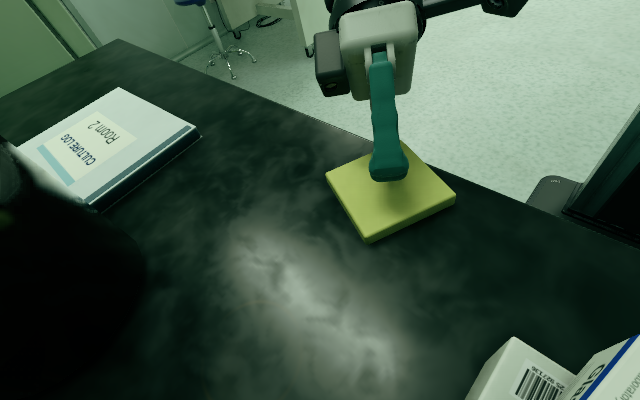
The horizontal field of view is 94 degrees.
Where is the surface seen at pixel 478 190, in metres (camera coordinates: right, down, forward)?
(0.121, -0.007, 0.229)

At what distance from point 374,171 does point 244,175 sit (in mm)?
149

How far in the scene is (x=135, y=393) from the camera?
0.187 metres

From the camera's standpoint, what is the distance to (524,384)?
4.43 inches

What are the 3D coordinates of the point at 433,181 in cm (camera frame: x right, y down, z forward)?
(8.6, -1.4, 22.8)

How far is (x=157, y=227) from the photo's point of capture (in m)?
0.274

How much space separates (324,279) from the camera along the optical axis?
0.209 meters

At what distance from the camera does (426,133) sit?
4.805ft

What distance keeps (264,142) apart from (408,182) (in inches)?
6.41

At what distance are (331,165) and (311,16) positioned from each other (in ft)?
6.933

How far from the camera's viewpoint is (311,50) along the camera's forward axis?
85.25 inches

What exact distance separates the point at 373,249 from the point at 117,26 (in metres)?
2.942

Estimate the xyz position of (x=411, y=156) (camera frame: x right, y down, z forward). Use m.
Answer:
(0.076, -0.036, 0.249)

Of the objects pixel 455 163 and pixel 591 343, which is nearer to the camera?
pixel 591 343

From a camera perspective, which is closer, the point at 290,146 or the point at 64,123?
the point at 290,146

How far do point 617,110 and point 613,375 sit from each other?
1785mm

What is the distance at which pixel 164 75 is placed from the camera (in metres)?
0.486

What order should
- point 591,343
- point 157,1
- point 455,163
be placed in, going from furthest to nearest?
point 157,1, point 455,163, point 591,343

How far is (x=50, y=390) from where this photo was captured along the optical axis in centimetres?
19.9

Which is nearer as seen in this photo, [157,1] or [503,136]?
[503,136]

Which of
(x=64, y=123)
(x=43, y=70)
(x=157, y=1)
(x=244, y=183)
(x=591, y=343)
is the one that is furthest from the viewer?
(x=157, y=1)

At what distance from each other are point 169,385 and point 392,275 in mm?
156

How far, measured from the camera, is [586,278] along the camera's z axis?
0.579ft
